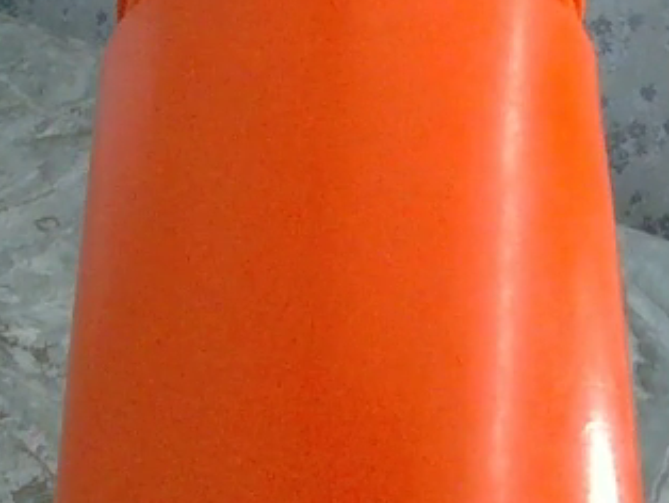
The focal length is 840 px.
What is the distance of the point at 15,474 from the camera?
0.30 metres

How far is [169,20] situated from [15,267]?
352 mm

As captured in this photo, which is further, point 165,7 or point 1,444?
point 1,444

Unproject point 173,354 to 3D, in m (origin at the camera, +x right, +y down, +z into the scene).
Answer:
(-0.012, 0.008, 0.060)

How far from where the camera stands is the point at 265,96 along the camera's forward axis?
6.6 centimetres

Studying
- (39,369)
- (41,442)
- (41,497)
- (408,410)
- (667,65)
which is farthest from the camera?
(667,65)

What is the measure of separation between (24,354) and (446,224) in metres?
0.32

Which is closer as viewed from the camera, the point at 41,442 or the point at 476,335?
the point at 476,335

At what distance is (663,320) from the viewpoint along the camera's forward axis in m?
0.52

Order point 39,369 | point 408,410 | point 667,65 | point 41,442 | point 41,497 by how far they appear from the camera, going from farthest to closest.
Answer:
point 667,65, point 39,369, point 41,442, point 41,497, point 408,410

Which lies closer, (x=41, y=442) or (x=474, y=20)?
(x=474, y=20)

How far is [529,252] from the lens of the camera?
2.56 inches

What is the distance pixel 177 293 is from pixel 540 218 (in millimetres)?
29

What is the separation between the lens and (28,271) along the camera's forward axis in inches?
15.61

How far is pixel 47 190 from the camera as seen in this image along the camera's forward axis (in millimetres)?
456

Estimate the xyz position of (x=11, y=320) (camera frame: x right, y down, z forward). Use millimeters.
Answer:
(-142, 30, 366)

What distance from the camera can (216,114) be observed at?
0.07 meters

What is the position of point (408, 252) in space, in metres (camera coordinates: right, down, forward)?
(0.005, 0.000, 0.061)

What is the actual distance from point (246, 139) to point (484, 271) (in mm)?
21

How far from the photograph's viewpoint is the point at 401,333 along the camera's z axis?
0.194ft

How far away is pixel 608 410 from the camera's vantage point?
0.07m

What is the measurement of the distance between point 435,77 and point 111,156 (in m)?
0.03
